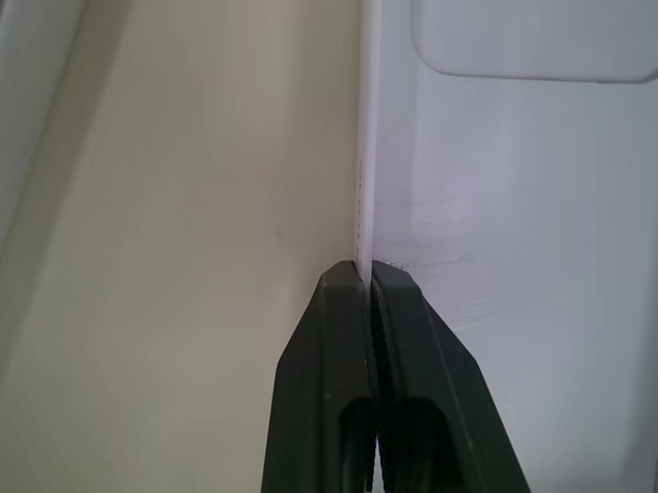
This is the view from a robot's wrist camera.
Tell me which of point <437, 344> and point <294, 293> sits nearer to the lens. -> point <437, 344>
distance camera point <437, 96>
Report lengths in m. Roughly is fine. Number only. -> 0.10
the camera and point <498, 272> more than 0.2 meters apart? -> No
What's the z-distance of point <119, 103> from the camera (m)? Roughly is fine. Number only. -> 0.11
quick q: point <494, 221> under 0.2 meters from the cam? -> Yes
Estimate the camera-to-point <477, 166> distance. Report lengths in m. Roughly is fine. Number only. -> 0.11
